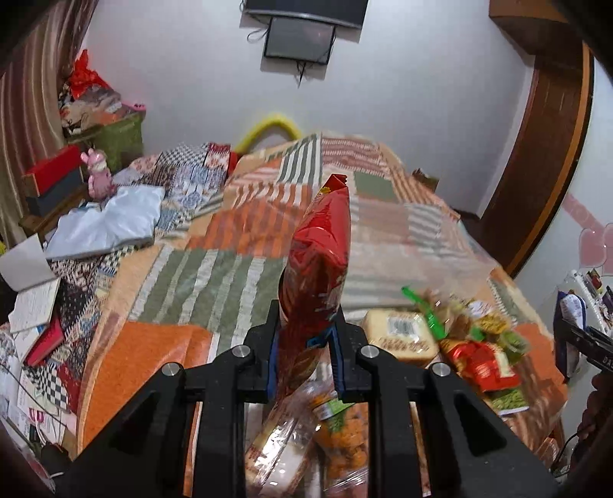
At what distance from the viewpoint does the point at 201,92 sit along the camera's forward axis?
1.197 metres

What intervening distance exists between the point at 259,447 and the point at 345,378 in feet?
0.433

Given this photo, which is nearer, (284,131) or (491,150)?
(284,131)

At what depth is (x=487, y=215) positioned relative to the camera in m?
1.871

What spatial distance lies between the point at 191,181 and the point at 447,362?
0.968 m

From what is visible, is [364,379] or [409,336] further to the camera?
[409,336]

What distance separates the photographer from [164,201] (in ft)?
2.220

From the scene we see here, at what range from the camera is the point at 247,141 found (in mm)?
1453

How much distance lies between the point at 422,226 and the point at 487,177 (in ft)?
6.899

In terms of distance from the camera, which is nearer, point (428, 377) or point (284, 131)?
point (428, 377)

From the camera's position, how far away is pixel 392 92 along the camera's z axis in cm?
130.3

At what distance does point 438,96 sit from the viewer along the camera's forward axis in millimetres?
1299

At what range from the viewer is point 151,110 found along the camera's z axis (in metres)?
1.184

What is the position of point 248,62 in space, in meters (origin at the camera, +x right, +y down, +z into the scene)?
(-0.373, -1.170, 1.114)

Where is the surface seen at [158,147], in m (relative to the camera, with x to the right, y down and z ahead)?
(-1.105, -0.742, 1.375)

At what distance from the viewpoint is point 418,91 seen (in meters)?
1.289

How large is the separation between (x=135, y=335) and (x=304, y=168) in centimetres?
51.6

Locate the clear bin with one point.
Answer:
(422,244)

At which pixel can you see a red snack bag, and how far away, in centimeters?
[320, 264], 7.2 centimeters
